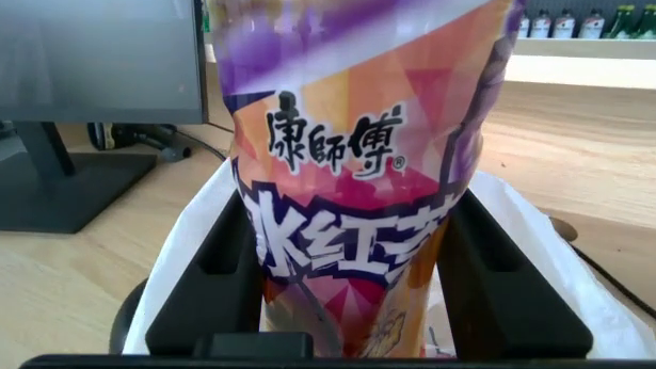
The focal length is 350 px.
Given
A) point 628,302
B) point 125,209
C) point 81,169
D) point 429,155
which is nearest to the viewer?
point 429,155

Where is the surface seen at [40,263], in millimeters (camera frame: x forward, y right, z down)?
(327, -271, 75)

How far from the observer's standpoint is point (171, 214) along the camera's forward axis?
0.396 metres

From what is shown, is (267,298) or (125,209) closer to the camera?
(267,298)

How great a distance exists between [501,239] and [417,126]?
0.047m

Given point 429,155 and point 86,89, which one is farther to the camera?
point 86,89

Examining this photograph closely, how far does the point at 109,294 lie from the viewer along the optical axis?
29.2 centimetres

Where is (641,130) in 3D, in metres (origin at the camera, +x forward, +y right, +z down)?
(0.331, 0.292, -0.050)

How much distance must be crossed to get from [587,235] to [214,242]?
1.291 ft

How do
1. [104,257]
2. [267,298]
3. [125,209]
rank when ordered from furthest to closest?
[125,209], [104,257], [267,298]

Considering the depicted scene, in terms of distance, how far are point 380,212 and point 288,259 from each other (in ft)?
0.079

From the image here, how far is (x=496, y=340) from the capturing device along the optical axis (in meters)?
0.069

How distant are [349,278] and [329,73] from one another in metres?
0.046

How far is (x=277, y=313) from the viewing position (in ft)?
0.307

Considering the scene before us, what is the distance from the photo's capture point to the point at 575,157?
14.28 inches

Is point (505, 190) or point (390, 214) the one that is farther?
point (505, 190)

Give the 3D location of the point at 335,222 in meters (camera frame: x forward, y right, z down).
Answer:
(0.069, 0.001, 0.007)

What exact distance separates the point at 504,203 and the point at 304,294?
14.5cm

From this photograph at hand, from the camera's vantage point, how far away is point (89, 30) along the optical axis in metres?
0.350

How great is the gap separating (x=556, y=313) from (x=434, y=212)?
0.099 ft

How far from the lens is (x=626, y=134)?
337mm

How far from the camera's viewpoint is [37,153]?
437 millimetres

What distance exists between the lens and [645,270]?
1.024 ft
